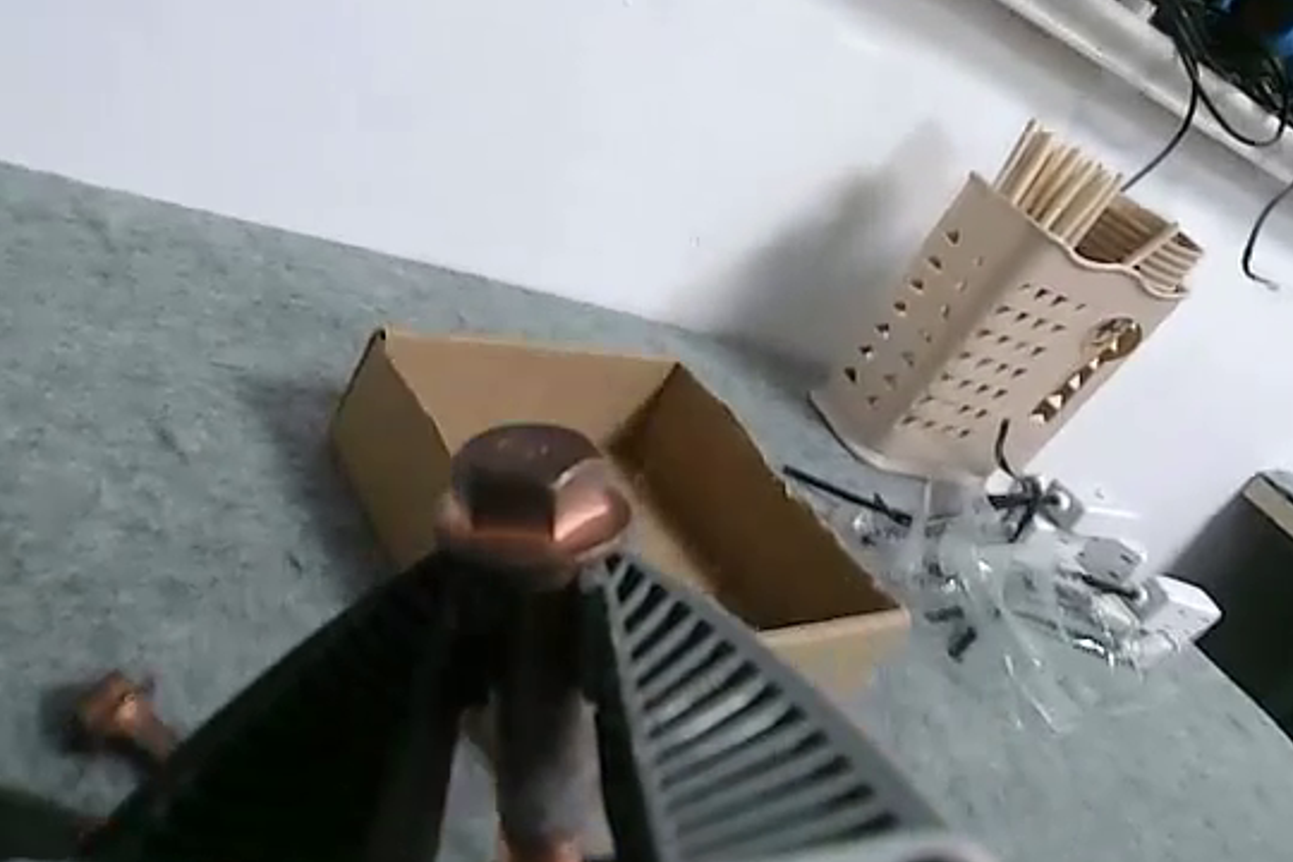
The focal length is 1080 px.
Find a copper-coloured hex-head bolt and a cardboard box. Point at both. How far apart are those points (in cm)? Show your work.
Copper-coloured hex-head bolt: at (116, 712), depth ~ 24.5 cm
Cardboard box: at (721, 525), depth ~ 43.8 cm
Offset across the image ~ 16.6 cm
Depth offset = 43.8 - 24.5 = 19.3 cm
Straight-line distance = sqrt(offset across the image**2 + depth offset**2) = sqrt(16.6**2 + 19.3**2) = 25.5 cm
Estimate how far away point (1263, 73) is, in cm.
72.5
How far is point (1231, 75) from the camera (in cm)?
71.1
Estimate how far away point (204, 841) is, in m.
0.08
